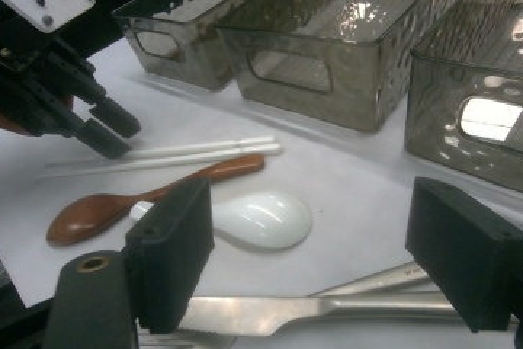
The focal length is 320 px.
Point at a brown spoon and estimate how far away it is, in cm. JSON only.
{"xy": [92, 214], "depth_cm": 24.1}
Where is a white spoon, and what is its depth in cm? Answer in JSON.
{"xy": [265, 218], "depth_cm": 21.3}
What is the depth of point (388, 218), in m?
0.199
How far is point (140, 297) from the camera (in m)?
0.068
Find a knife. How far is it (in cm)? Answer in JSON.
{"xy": [250, 316], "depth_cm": 16.2}
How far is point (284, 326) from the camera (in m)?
0.158
